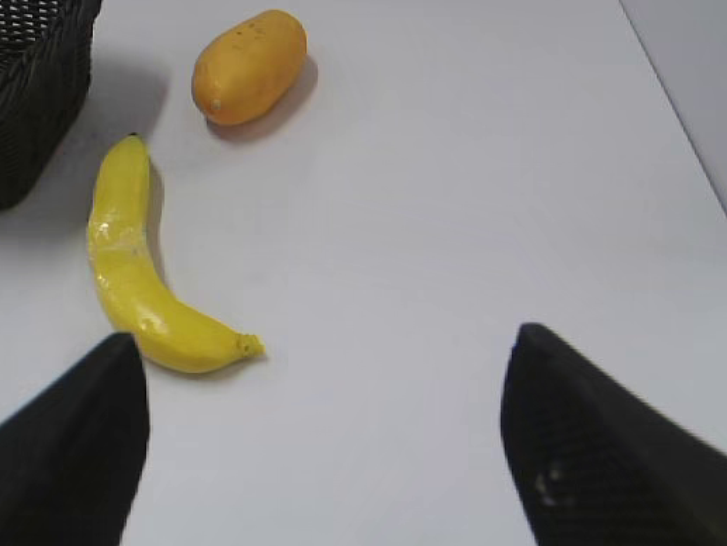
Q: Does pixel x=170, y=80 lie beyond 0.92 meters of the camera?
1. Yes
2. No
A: 2
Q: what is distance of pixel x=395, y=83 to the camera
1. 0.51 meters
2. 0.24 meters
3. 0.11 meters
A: 1
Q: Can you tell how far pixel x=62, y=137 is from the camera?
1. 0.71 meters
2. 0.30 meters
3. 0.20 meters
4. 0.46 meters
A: 4
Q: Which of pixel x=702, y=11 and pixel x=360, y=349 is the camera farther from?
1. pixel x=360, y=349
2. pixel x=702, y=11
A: 2
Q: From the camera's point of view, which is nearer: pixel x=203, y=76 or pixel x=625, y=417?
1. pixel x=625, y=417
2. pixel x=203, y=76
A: 1
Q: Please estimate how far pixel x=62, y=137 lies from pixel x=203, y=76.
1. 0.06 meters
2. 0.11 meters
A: 2
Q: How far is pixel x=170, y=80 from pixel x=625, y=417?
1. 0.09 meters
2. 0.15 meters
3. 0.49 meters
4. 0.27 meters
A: 3
